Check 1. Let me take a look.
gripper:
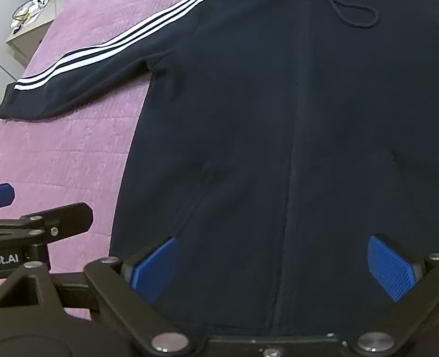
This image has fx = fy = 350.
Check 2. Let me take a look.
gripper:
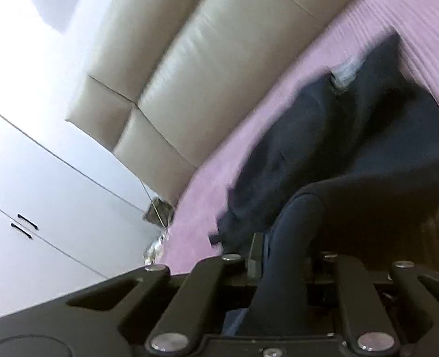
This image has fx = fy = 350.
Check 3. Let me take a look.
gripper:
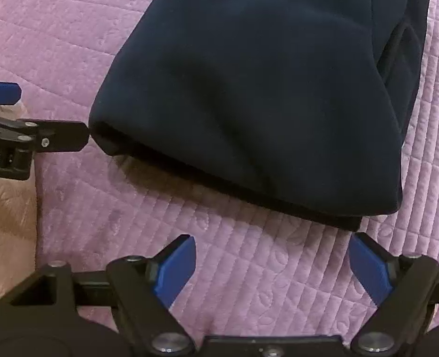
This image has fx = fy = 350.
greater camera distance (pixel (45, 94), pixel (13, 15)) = pixel (13, 15)
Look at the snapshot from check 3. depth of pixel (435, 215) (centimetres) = 20.5
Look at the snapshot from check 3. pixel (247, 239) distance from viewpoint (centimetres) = 21.9
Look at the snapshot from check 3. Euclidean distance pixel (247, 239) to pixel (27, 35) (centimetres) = 32.9
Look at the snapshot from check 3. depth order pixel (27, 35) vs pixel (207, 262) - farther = pixel (27, 35)
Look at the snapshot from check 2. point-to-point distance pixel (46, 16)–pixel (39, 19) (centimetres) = 5.1
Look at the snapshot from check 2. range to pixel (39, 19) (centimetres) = 131.2
